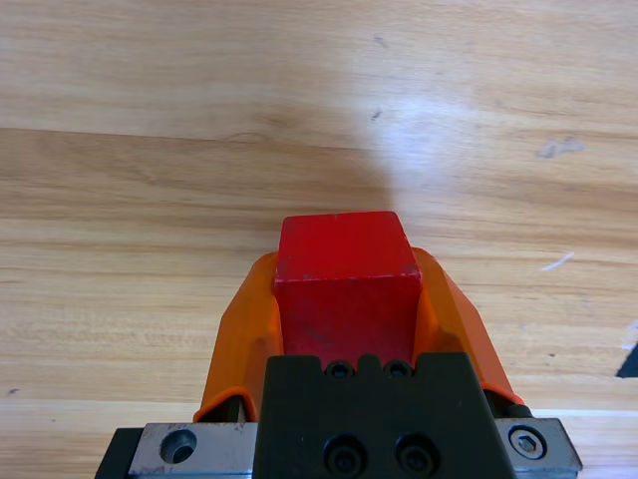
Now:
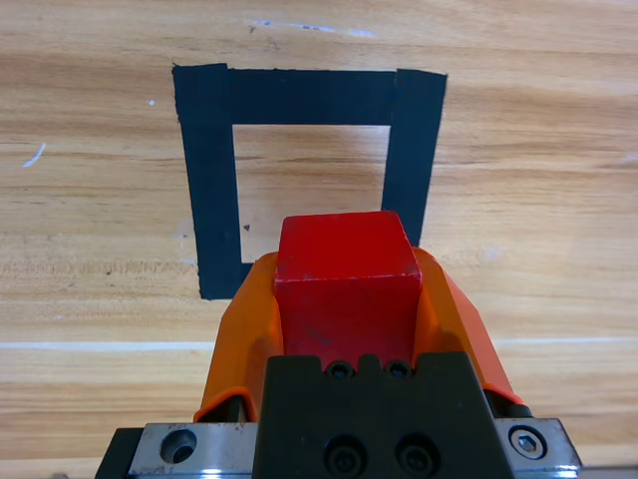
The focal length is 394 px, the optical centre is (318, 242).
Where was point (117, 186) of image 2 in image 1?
[609, 287]
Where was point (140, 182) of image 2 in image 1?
[630, 285]
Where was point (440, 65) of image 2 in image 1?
out of view
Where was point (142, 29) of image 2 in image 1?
out of view
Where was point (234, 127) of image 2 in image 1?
out of view
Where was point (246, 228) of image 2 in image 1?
out of view
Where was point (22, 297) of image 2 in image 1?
hidden
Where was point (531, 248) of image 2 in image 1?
out of view
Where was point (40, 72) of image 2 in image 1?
[610, 198]
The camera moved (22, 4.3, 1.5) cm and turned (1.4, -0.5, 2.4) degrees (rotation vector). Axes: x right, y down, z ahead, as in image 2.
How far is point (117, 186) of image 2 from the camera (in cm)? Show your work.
Same point in image 1: (609, 287)
Lens distortion: small
With the camera's turn undone = (609, 287) rotated by (-1.4, 0.5, -2.4) degrees = (617, 285)
Shift in x = 617 - 117 = 500 px
Pixels from centre = 617 - 318 = 299 px
Depth = (focal length × move right - pixels from centre × move ahead) / shift = (394 × 22 - 299 × 1.5) / 500 = (8668 - 448.5) / 500 = 8219.5 / 500 = 16.4 cm
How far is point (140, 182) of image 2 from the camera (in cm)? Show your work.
Same point in image 1: (630, 285)
Lens distortion: small
With the camera's turn undone = (630, 285) rotated by (-1.4, 0.5, -2.4) degrees = (638, 282)
Shift in x = 638 - 140 = 498 px
Pixels from centre = 638 - 318 = 320 px
Depth = (focal length × move right - pixels from centre × move ahead) / shift = (394 × 22 - 320 × 1.5) / 498 = (8668 - 480) / 498 = 8188 / 498 = 16.4 cm
